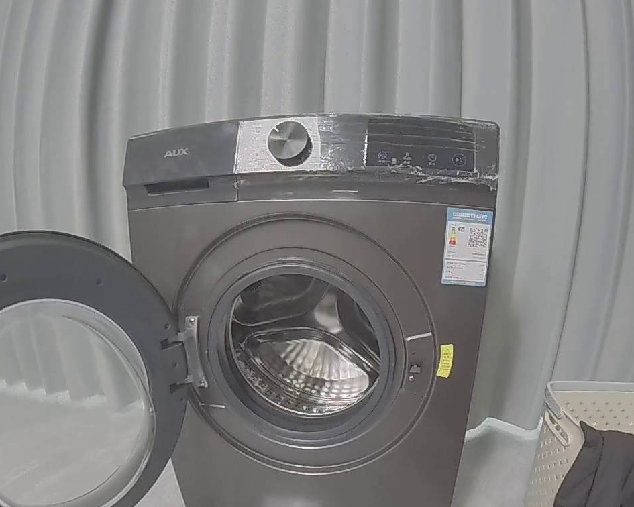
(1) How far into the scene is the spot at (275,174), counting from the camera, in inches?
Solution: The depth is 20.4 in.
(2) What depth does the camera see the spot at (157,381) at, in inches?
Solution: I'd say 20.2 in.
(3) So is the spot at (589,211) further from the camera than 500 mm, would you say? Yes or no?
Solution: yes
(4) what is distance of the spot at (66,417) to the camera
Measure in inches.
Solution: It's roughly 46.0 in from the lens.
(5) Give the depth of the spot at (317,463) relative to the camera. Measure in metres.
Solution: Approximately 0.552 m.
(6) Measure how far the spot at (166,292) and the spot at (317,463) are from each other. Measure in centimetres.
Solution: Somewhere around 40.2 cm.
